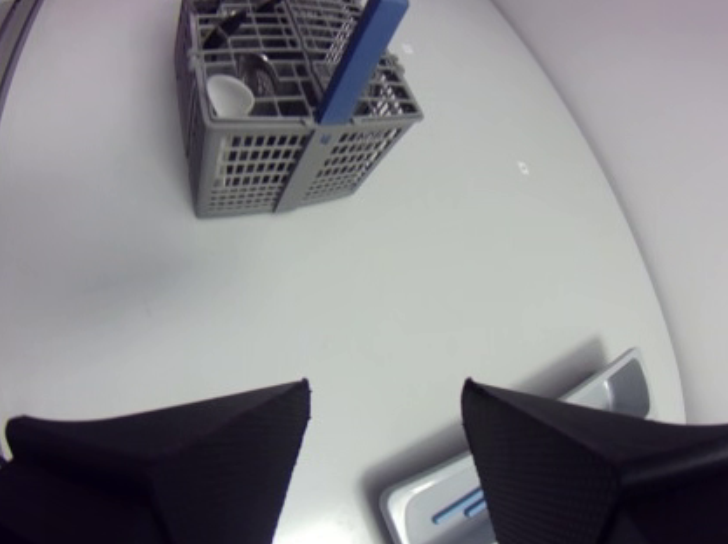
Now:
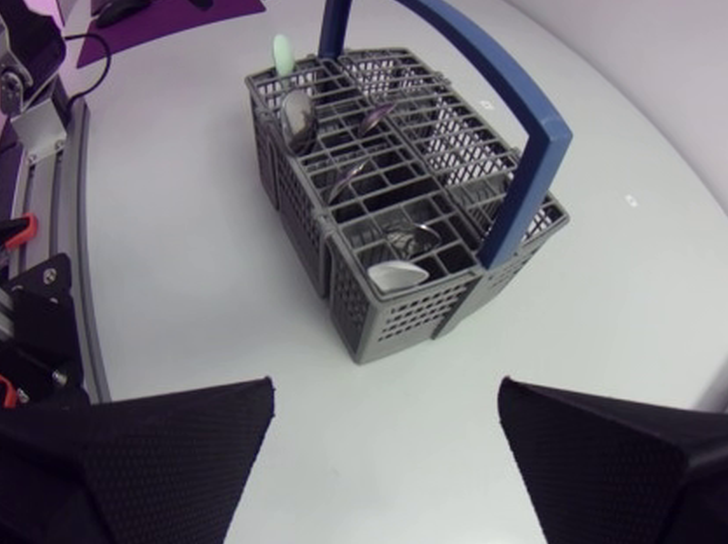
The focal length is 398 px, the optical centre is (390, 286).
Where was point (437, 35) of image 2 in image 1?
out of view
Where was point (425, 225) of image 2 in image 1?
[278, 79]
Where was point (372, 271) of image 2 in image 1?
[210, 83]
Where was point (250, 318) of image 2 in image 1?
[120, 159]
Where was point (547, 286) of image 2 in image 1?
[405, 204]
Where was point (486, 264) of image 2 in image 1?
[318, 117]
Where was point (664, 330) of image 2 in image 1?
[523, 285]
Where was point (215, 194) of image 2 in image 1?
[131, 57]
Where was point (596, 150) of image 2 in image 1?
[502, 116]
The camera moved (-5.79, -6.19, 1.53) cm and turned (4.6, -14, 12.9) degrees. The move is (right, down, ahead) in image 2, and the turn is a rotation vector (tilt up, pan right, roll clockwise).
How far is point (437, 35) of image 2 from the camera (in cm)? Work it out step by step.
Match in image 1: out of view, so can't triangulate
Estimated depth ≈ 57.2 cm
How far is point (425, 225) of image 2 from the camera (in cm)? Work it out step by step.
Match in image 1: (278, 79)
Lens distortion: too large to triangulate
Estimated depth ≈ 21.8 cm
